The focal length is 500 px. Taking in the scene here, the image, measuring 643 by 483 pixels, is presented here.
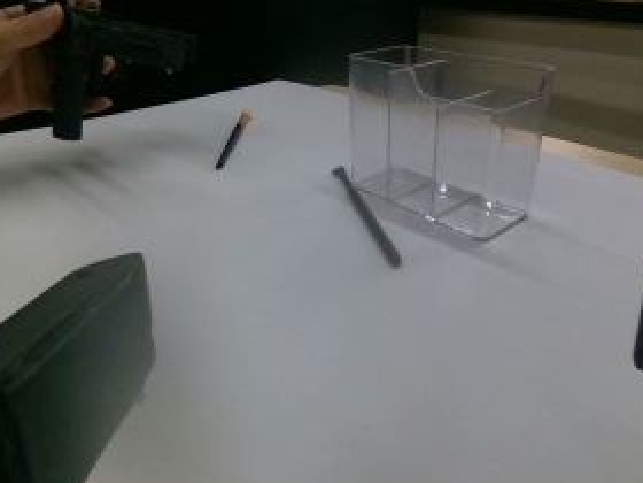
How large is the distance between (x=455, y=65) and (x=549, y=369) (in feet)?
0.73

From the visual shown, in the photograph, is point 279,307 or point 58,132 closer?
point 279,307

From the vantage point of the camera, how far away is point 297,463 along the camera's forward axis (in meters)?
0.19

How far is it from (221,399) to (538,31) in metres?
1.56

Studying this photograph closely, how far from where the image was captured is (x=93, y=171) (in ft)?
1.48

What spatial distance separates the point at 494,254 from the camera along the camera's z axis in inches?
11.96

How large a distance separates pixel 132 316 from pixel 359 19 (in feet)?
4.14

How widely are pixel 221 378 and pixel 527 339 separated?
0.476 ft

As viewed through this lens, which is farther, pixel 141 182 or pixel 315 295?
pixel 141 182

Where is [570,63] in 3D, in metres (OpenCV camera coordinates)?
(0.724, -0.517, 1.398)

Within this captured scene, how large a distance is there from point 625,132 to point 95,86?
1.40 meters

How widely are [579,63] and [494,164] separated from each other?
1.34m

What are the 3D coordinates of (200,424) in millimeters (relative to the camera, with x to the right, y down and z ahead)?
(-49, 74, 206)

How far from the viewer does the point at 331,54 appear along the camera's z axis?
1175 mm

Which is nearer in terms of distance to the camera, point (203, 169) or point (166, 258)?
point (166, 258)

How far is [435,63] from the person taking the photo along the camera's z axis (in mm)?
347

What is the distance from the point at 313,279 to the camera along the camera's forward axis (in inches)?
11.40

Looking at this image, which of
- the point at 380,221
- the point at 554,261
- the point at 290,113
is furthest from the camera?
the point at 290,113

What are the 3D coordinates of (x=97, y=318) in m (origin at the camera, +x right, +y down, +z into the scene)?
(-0.030, 0.010, 0.069)

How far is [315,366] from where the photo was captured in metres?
0.23

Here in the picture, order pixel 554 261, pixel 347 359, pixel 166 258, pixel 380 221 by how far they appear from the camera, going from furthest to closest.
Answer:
pixel 380 221, pixel 166 258, pixel 554 261, pixel 347 359

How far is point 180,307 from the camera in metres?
0.28

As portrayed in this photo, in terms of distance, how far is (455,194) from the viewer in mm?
318
